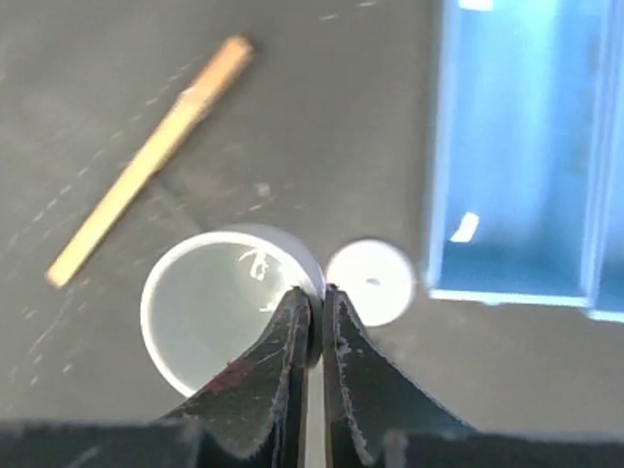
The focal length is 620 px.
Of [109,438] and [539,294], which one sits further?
[539,294]

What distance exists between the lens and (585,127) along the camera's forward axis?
29.8cm

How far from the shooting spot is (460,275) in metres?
0.321

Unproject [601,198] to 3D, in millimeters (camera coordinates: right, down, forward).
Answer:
(137, -17, 286)

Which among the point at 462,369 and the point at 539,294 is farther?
the point at 462,369

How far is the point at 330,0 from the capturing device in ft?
1.139

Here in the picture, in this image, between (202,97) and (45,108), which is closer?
(202,97)

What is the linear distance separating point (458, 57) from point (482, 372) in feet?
0.609

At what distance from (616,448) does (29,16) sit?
0.396 meters

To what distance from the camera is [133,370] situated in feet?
1.259

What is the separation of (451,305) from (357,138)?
11.3 centimetres

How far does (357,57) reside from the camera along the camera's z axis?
1.150 ft

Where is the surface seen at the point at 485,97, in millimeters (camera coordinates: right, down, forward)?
(99, -78, 346)

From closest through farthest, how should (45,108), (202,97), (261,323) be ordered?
1. (261,323)
2. (202,97)
3. (45,108)

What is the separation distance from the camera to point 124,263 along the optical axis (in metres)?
0.375

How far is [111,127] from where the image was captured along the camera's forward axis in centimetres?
36.4

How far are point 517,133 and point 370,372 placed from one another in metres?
0.287

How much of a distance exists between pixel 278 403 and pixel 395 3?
0.308m

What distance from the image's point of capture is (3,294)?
38.2cm

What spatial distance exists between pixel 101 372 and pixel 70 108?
0.525 feet

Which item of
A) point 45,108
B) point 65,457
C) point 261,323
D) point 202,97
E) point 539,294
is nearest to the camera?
point 65,457

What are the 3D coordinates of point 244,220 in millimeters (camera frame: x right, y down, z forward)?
(-40, -8, 367)

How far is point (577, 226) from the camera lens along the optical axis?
0.993 feet
